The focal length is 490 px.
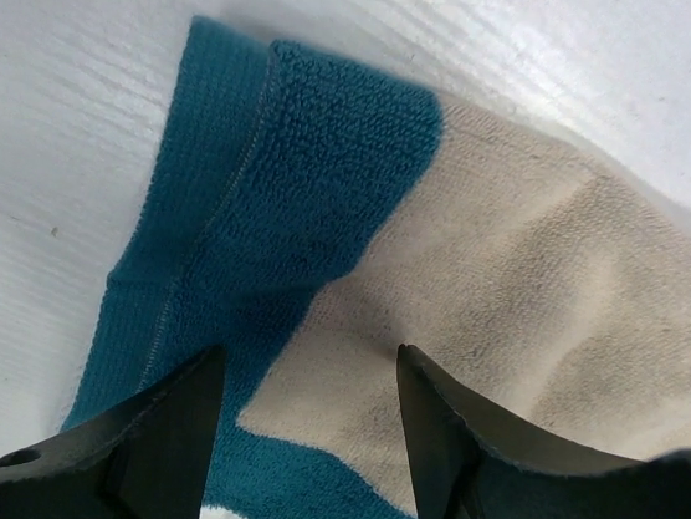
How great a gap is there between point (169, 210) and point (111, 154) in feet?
0.067

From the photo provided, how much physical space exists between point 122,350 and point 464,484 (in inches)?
4.34

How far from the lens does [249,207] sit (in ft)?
0.406

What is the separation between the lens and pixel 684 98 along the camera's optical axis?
0.129m

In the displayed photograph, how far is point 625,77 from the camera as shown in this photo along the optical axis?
4.94 inches

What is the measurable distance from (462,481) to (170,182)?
96mm

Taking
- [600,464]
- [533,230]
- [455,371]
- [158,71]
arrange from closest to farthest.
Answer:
[600,464]
[158,71]
[533,230]
[455,371]

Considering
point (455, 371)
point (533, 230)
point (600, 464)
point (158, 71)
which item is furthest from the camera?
point (455, 371)

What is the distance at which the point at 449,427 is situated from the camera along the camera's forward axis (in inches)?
3.44

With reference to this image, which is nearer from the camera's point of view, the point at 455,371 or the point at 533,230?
the point at 533,230

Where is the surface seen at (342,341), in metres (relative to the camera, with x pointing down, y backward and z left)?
(0.026, -0.153, 0.001)

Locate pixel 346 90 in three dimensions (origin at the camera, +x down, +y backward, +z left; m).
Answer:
(-0.040, -0.115, 0.000)

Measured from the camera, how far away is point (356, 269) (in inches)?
5.51

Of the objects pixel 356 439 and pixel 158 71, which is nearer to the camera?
pixel 158 71

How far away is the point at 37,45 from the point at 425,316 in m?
0.123

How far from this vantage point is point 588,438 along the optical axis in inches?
7.32

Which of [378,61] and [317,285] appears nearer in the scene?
[378,61]

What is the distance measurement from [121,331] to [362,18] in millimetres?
109

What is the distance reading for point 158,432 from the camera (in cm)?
8.9

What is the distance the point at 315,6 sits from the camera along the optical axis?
0.368 ft

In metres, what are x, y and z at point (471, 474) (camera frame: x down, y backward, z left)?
(0.033, -0.074, -0.020)

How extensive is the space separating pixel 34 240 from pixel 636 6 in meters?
0.167

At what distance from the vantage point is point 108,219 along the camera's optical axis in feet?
0.434
